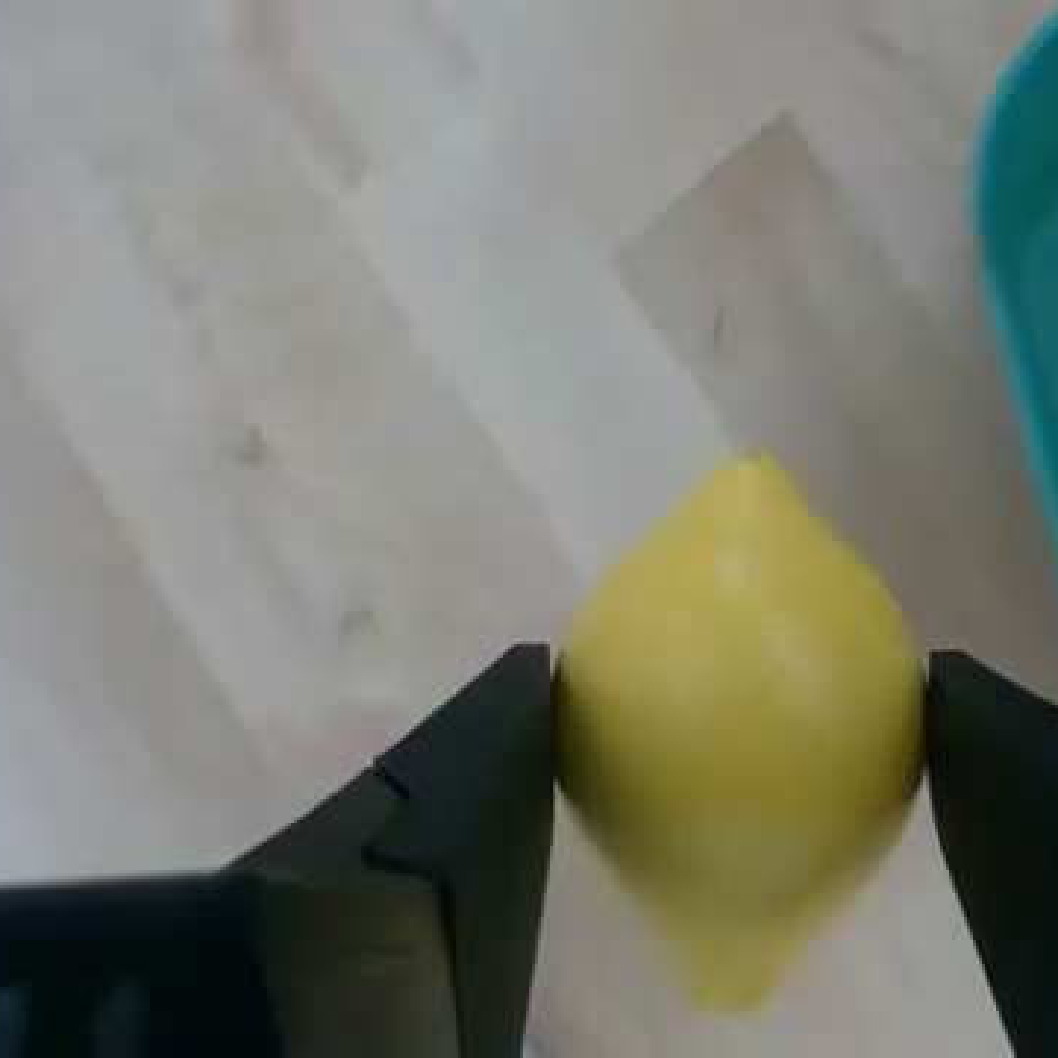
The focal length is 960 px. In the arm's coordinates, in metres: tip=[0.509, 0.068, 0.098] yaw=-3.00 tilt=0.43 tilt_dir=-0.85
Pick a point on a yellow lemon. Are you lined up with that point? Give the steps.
Yellow lemon: pixel (742, 659)
Where the gripper would land: (763, 705)
Offset right in the image ≈ 0.001 m
Offset up in the image ≈ 0.008 m
Image right, in the arm's axes = (cos(yaw), sin(yaw)) = (cos(-3.00), sin(-3.00)) = (-0.990, -0.141)
Image up, in the arm's axes = (-sin(yaw), cos(yaw)) = (0.141, -0.990)
Move = offset right * image right + offset up * image up = 0.001 * (-0.990, -0.141) + 0.008 * (0.141, -0.990) = (0.000, -0.008) m
Goal = tip + move = (0.509, 0.068) + (0.000, -0.008) = (0.509, 0.060) m
Length of the move = sqrt(0.000^2 + (-0.008)^2) = 0.008 m
Lined up (within 0.02 m)? 0.008 < 0.02, so yes
